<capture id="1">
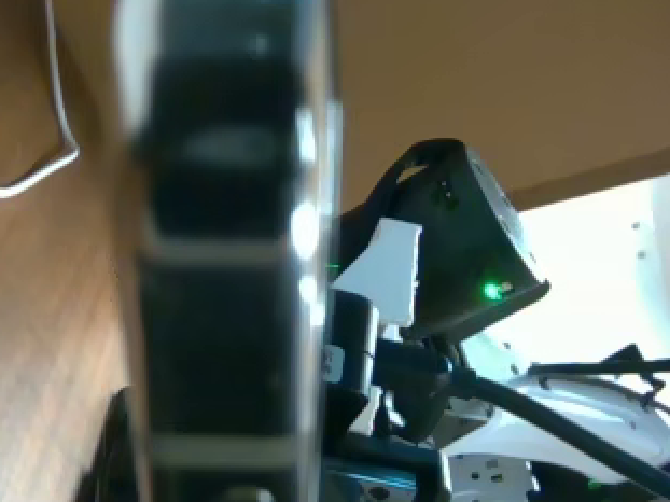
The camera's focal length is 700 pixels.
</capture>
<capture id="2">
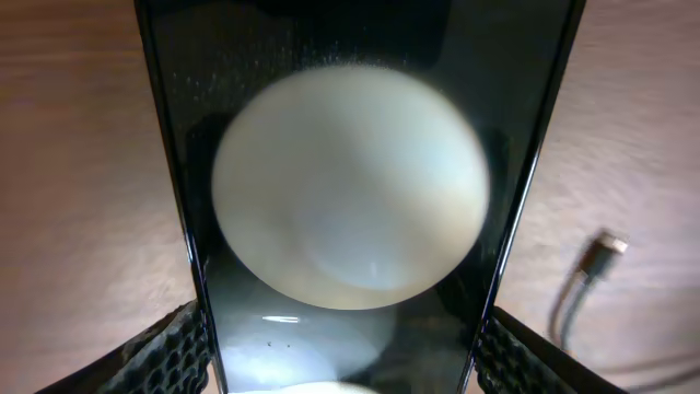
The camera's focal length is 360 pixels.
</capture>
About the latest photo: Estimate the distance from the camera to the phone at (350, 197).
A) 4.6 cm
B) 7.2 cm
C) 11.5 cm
B)
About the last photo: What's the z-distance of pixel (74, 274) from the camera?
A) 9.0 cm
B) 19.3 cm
B)
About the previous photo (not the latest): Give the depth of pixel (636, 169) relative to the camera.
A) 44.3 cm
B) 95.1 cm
B)
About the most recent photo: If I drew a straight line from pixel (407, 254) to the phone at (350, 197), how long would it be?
1.9 cm
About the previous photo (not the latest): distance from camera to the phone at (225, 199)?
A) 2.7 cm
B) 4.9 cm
B)
